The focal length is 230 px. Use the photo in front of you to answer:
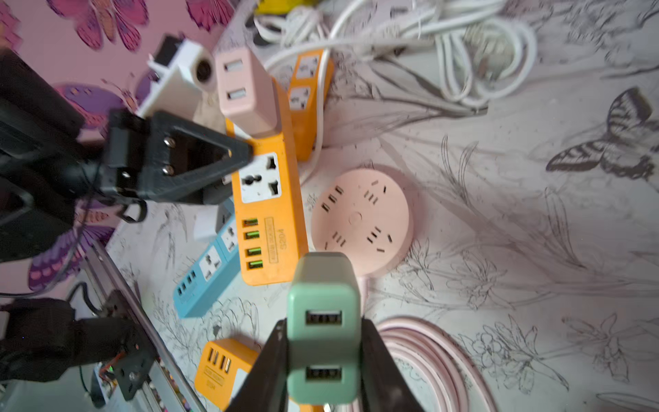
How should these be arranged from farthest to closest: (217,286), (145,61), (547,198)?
(145,61) > (217,286) > (547,198)

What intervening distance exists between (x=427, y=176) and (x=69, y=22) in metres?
0.73

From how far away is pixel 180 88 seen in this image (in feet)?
0.69

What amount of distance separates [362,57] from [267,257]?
32.3 cm

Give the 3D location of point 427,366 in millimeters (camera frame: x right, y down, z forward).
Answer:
(88, 129, 196)

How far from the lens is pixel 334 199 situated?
0.26m

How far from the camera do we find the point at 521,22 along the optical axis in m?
0.26

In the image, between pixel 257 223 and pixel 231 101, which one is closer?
pixel 231 101

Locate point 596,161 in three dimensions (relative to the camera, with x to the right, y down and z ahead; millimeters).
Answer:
(226, -32, 191)

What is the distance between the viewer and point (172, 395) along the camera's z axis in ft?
1.05

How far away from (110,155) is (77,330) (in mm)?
334

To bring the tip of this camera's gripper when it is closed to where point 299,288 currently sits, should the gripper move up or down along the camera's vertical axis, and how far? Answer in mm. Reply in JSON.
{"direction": "up", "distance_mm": 24}

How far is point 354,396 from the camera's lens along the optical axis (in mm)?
80

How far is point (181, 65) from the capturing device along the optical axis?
19.9cm

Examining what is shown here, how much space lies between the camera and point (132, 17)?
53.4 centimetres

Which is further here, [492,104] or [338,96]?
[338,96]

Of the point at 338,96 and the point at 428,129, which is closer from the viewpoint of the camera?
the point at 428,129

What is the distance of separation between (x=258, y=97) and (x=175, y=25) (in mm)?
680

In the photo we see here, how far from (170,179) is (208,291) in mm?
202

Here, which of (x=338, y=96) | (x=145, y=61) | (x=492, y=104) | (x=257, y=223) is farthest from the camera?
(x=145, y=61)

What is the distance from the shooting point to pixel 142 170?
0.566 feet

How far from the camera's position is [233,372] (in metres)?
0.25

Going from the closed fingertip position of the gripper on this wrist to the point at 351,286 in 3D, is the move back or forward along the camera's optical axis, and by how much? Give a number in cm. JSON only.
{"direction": "back", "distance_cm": 1.7}

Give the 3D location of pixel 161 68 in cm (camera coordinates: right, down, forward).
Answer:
(-14.4, -11.1, 20.5)

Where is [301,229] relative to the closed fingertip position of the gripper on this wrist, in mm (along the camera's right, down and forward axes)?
(-18, -31, 84)

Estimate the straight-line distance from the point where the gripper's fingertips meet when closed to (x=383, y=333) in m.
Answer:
0.15

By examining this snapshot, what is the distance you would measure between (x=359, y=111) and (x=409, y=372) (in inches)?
11.31
